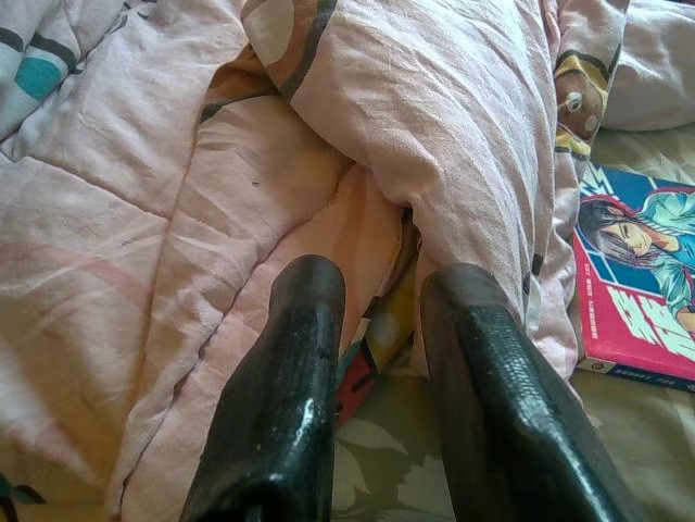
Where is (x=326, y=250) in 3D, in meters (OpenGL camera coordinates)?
(-0.010, 0.005, -0.174)

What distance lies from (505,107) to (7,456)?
0.792ft

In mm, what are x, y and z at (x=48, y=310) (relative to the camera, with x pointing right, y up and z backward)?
(-120, -18, -171)

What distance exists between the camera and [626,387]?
208 mm

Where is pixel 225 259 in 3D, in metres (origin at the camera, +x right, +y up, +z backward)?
(-0.049, 0.002, -0.169)

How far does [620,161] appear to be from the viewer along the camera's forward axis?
11.28 inches

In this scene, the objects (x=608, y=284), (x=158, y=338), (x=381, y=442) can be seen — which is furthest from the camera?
(x=608, y=284)

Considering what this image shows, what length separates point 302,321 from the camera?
72mm

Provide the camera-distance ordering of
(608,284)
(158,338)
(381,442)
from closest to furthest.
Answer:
(158,338) → (381,442) → (608,284)

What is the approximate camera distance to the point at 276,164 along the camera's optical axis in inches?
7.73

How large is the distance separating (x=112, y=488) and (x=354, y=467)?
98 millimetres

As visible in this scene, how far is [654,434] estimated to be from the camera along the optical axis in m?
0.204

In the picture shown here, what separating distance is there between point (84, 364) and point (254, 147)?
4.51 inches

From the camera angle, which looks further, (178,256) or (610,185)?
(610,185)

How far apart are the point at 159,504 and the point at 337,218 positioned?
0.119 m

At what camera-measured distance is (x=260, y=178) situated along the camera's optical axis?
19.3cm

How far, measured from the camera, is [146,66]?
239 millimetres

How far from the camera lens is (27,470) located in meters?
0.167

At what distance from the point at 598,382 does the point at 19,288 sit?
25.9cm

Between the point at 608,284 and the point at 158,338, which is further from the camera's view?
the point at 608,284

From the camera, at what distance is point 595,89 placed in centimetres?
24.1

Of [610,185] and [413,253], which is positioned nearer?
[413,253]

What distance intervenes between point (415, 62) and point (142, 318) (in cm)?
14.8
